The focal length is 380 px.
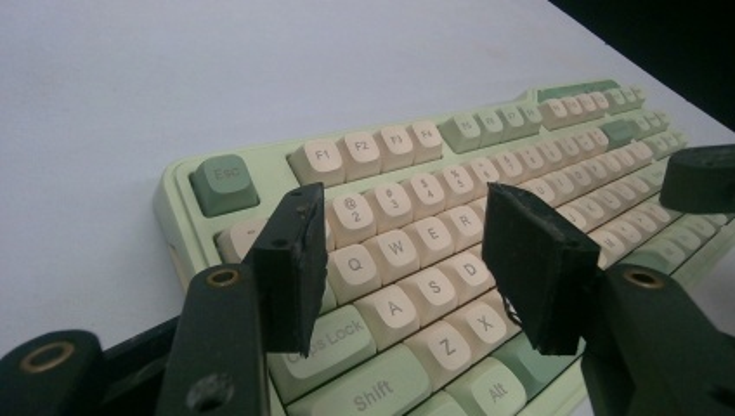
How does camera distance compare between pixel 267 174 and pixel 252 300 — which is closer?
pixel 252 300

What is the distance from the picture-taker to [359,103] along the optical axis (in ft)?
0.80

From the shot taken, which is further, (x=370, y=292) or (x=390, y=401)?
(x=370, y=292)

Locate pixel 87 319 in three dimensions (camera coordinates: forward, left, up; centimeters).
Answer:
(12.4, 9.3, -3.7)

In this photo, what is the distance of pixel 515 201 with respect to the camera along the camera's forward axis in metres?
0.09

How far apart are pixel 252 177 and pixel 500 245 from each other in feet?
0.30

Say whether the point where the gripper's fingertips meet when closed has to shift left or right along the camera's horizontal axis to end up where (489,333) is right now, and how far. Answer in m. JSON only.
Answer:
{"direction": "right", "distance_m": 0.032}

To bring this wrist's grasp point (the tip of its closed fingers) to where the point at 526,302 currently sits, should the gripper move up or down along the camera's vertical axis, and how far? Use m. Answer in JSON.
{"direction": "down", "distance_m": 0.019}

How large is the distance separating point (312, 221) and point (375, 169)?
83mm

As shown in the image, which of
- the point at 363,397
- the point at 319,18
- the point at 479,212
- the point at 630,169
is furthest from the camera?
the point at 319,18

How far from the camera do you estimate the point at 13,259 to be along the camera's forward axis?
128 millimetres

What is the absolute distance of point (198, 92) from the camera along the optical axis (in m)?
0.21

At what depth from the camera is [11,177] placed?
14.6 centimetres

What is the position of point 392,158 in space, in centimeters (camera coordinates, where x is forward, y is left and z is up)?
(16.4, -1.1, 2.2)

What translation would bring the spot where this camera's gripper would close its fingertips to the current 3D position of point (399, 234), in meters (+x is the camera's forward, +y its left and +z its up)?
(0.031, -0.002, -0.008)

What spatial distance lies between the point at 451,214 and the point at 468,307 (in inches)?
1.58

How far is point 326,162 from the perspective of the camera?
0.484ft

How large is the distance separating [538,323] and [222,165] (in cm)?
10.6

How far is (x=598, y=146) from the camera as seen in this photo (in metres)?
0.23

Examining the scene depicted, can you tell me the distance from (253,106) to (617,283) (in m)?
0.20

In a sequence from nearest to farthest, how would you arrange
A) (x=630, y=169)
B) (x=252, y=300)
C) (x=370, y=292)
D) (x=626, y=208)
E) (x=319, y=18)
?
(x=252, y=300) < (x=370, y=292) < (x=626, y=208) < (x=630, y=169) < (x=319, y=18)

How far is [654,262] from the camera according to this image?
7.24 inches

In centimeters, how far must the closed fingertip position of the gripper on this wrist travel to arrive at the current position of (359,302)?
3.4

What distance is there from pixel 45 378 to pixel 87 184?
0.13 m

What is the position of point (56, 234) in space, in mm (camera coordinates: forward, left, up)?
(137, 115, -10)

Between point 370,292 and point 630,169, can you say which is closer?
point 370,292

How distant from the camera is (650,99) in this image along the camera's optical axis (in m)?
0.42
